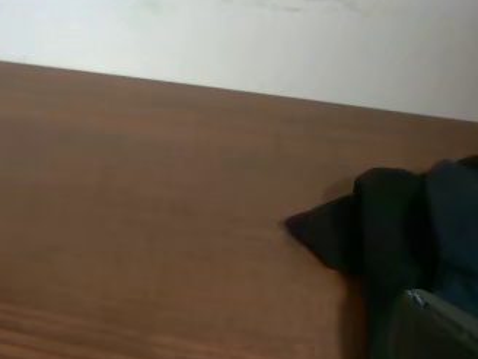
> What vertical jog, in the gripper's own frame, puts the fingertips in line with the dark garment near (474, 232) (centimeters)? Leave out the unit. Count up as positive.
-11.2
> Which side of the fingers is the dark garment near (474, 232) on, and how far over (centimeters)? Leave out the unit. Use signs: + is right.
+19.7
